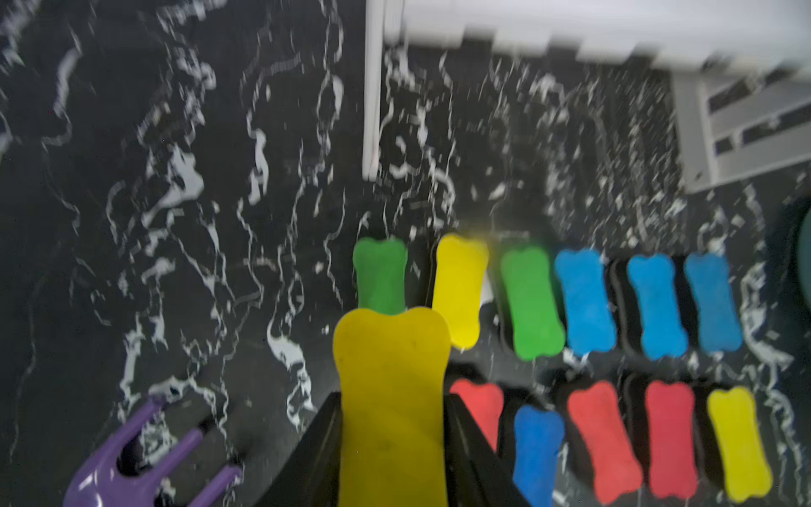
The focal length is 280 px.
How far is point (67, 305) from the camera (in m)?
0.189
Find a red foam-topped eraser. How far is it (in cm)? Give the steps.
Location: (592, 407)
Edge pixels: (587, 448), (627, 434)
Size in the image = sqrt((627 - 587)**2 + (448 - 434)**2) = 42 px
Actual size ~ 3.1 cm
Depth = focal length * actual size / size in the image = 280 * 3.1 / 42 = 20.7 cm
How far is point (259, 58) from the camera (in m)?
0.226
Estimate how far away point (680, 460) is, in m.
0.198
